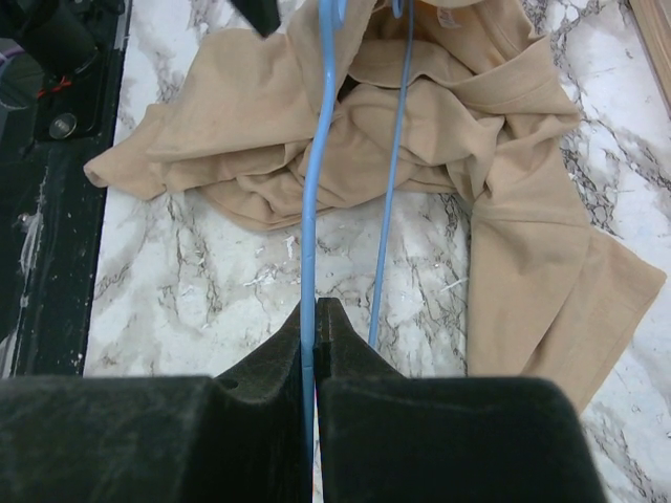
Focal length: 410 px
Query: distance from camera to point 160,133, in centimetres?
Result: 33.3 cm
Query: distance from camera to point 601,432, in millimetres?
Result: 259 mm
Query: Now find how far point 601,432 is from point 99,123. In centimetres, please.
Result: 50.0 cm
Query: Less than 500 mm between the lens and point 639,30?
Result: Yep
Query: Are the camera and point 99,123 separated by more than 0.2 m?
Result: Yep
